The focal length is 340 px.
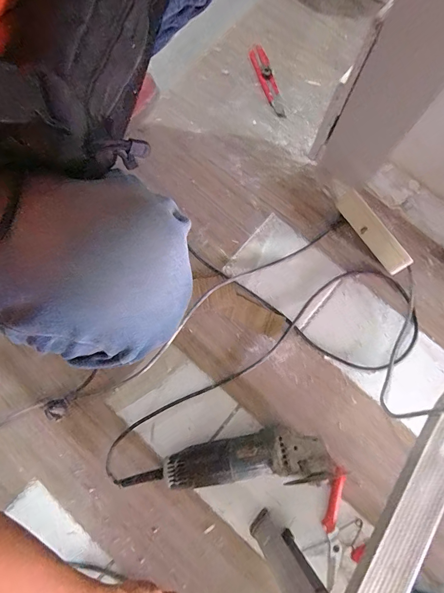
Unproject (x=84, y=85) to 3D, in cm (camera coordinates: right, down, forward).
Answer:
(-9.6, -14.7, 23.9)

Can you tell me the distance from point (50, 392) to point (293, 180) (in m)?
0.582

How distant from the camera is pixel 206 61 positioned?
2.320 ft

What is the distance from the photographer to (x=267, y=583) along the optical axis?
51.3 cm

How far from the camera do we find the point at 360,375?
583 millimetres

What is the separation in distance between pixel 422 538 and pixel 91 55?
1.792 ft

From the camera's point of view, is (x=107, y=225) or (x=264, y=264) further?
(x=264, y=264)

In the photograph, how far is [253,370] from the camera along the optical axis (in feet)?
1.931

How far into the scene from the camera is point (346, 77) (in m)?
0.476

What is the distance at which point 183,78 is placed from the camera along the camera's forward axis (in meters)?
0.682

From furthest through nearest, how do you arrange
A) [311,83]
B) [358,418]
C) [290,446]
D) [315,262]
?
[311,83], [315,262], [358,418], [290,446]

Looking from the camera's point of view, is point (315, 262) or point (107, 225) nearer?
point (107, 225)

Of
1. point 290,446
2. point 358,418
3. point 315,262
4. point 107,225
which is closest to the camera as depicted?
point 107,225

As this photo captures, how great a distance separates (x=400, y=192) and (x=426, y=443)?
45.7 centimetres

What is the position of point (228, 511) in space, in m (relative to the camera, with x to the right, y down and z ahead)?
(0.011, 0.339, 0.539)

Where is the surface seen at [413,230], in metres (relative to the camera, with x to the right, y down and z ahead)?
(0.356, -0.123, 0.635)

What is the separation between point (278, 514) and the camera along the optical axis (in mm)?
540

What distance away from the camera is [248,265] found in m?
0.626

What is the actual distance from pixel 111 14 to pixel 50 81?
8.4cm

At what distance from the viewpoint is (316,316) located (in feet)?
2.003

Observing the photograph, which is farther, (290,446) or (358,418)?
(358,418)

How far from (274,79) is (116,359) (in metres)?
0.678

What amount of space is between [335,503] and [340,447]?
0.081 meters
